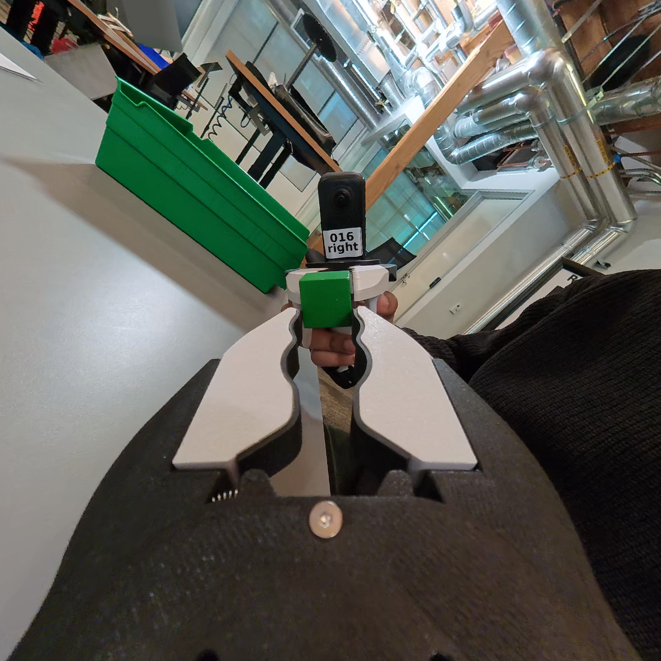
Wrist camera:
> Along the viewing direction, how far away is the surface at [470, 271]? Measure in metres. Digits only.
2.991
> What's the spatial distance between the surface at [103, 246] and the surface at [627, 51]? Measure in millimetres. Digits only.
3645
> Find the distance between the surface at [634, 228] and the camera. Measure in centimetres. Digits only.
247.8
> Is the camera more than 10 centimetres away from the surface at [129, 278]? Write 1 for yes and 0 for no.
1
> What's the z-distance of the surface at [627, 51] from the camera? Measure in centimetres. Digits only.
207.5
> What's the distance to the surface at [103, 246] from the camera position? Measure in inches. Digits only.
9.8
